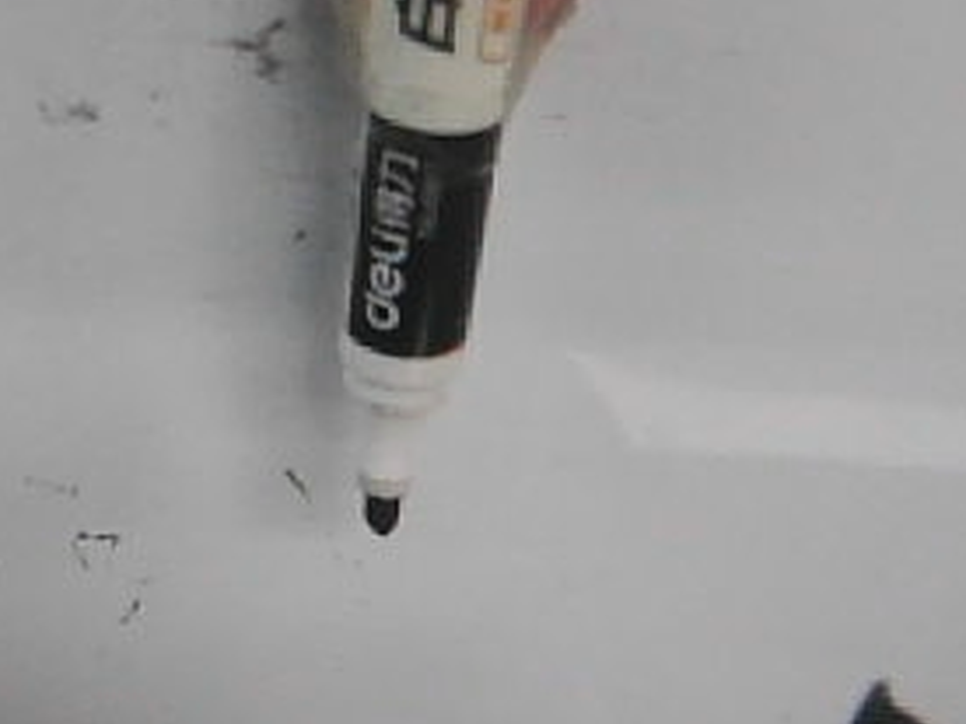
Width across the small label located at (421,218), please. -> About 1.3 centimeters across.
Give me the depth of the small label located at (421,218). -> It's about 17.7 centimeters away.
